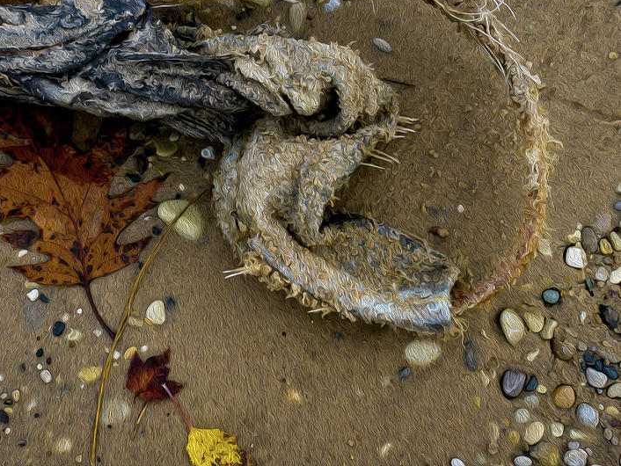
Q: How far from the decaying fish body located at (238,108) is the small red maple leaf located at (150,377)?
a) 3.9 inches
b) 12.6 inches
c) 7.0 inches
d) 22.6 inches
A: c)
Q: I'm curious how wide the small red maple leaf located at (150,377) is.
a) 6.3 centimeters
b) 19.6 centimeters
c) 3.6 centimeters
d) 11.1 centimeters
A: c)
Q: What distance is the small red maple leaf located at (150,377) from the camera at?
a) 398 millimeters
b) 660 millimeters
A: a)
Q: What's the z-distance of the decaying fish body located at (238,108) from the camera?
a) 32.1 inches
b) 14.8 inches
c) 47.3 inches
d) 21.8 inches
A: b)
